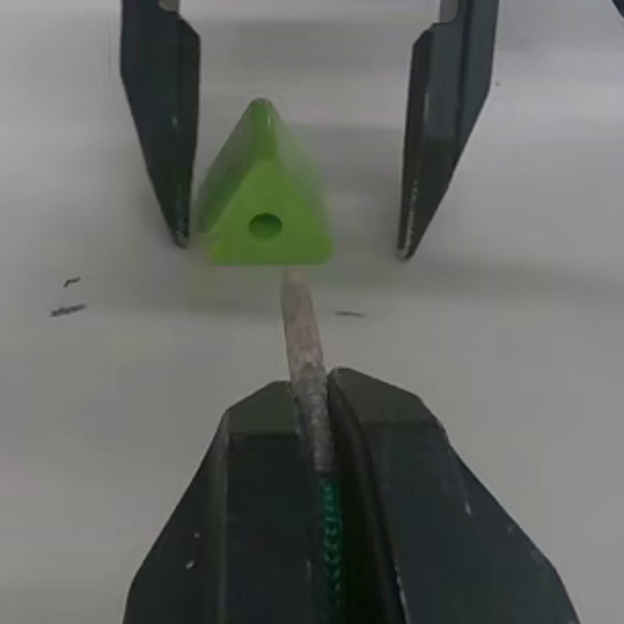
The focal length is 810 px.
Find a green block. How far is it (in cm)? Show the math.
Position in the image: (262, 217)
Opposite edges: (264, 101), (264, 264)
Size in pixels = 264 − 101 = 163 px
Physical size ≈ 3.8 cm
Distance from the camera = focal length × physical size / size in pixels = 810 × 3.8 / 163 = 18.9 cm
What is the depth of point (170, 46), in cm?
17.8
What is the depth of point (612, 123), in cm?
24.0
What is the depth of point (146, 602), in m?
0.07
